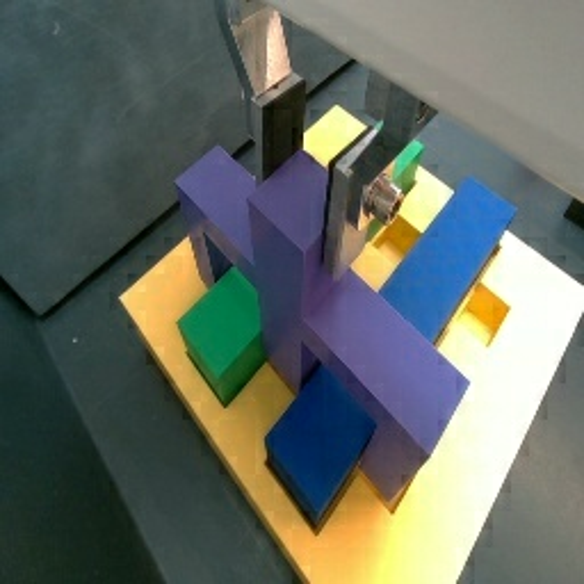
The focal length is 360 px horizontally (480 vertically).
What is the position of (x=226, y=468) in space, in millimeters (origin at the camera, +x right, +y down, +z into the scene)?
(-40, 91, 248)

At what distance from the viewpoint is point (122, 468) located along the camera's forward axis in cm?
25.0

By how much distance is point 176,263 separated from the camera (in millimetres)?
259

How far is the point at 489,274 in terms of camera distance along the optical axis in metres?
0.248

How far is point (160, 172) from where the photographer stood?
34.0 cm

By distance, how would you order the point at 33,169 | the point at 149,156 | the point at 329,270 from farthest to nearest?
the point at 149,156 → the point at 33,169 → the point at 329,270

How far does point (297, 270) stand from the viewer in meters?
0.134

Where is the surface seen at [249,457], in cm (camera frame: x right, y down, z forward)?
(-2.0, 6.8, 19.9)

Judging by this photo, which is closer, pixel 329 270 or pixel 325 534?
pixel 329 270

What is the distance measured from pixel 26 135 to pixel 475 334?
0.368 meters

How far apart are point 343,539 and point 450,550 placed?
5.3 centimetres

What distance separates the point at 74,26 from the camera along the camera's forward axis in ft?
0.978

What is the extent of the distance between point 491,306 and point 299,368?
15.3 cm

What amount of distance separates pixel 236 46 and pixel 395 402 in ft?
0.367

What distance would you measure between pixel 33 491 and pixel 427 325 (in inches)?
8.61

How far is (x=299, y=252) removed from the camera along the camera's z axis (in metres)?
0.127

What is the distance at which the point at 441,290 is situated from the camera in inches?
8.29

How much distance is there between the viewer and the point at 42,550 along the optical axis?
16.3 cm

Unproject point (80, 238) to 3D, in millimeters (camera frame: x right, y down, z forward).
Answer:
(-178, -37, 310)

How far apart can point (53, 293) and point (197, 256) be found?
0.160 m

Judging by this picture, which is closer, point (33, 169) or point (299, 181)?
point (299, 181)

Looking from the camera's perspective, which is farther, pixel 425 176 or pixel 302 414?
pixel 425 176

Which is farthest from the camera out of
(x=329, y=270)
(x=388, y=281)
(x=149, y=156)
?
(x=149, y=156)
